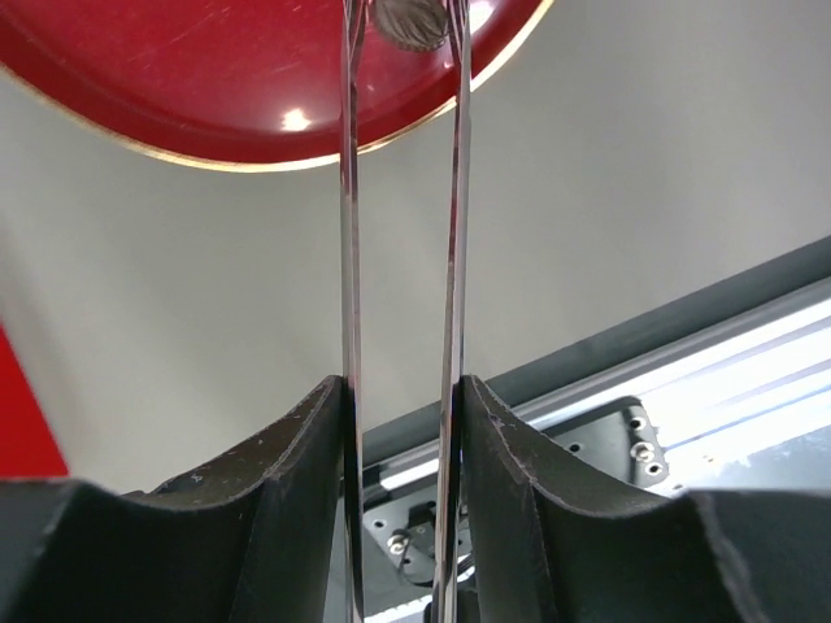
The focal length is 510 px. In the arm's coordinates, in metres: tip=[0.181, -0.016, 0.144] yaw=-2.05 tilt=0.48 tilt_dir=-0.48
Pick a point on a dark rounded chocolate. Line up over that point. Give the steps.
Dark rounded chocolate: pixel (409, 20)
Spot straight below the gripper: (406, 255)
Offset right in the picture ≈ 0.001 m
Offset up in the picture ≈ 0.110 m
Picture right, in the arm's axes = (cos(yaw), sin(yaw)) = (cos(-2.05), sin(-2.05)) = (-0.461, -0.887)
Picture up, in the arm's axes = (-sin(yaw), cos(yaw)) = (0.887, -0.461)
Move = offset right · picture right + offset up · picture up = 0.001 · (-0.461, -0.887) + 0.110 · (0.887, -0.461) = (0.097, -0.052) m
New position = tip + move = (0.181, -0.016) + (0.097, -0.052) = (0.278, -0.068) m
Length of the move = √(0.097² + (-0.052)²) = 0.110 m
Lined up before the move (within 0.02 m)? 0.110 ≥ 0.02, so no
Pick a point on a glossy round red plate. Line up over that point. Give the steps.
Glossy round red plate: pixel (196, 78)
Spot straight below the gripper: (406, 255)
Offset right in the picture ≈ -0.097 m
Offset up in the picture ≈ 0.087 m
Picture right, in the arm's axes = (cos(yaw), sin(yaw)) = (cos(-2.05), sin(-2.05)) = (-0.461, -0.887)
Picture up, in the arm's axes = (-sin(yaw), cos(yaw)) = (0.887, -0.461)
Move = offset right · picture right + offset up · picture up = -0.097 · (-0.461, -0.887) + 0.087 · (0.887, -0.461) = (0.122, 0.046) m
New position = tip + move = (0.181, -0.016) + (0.122, 0.046) = (0.303, 0.030) m
Length of the move = √(0.122² + 0.046²) = 0.130 m
Lined up before the move (within 0.02 m)? 0.130 ≥ 0.02, so no
